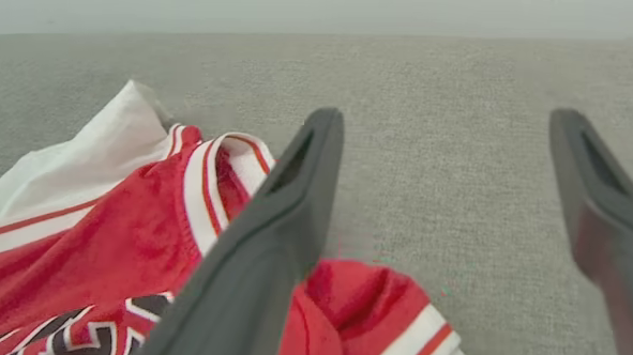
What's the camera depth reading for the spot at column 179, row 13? Around 27.8 inches.
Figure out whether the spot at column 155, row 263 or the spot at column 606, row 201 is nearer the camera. I'd say the spot at column 606, row 201.
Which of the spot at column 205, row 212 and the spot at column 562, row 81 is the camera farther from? Looks like the spot at column 562, row 81.
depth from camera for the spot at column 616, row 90 Depth: 12.7 inches.
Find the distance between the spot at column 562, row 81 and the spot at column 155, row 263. Looks like 10.9 inches.
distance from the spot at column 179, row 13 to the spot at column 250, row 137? Looks like 17.1 inches.
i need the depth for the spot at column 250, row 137 Estimated at 13.3 inches.
